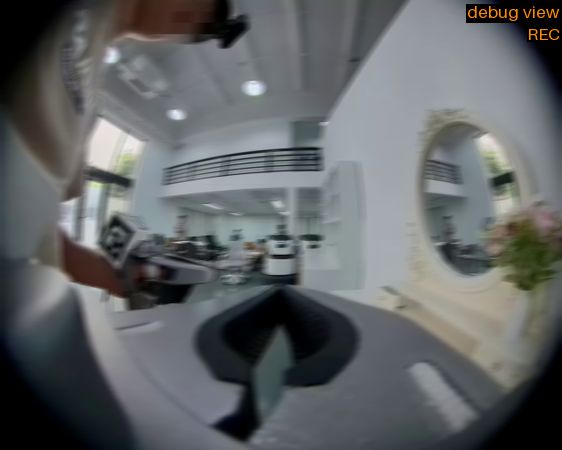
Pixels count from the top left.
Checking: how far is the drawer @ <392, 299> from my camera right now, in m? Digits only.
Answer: 0.44
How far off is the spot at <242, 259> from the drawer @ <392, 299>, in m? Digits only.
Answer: 2.70
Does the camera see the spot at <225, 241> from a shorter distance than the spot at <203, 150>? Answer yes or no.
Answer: No
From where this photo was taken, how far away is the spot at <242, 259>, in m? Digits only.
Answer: 2.73
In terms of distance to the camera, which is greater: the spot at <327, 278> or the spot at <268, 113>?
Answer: spot at <268, 113>
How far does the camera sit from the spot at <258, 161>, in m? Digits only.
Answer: 3.76
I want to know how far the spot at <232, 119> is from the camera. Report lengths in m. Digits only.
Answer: 3.81
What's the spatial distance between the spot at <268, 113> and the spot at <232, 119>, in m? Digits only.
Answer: 1.29
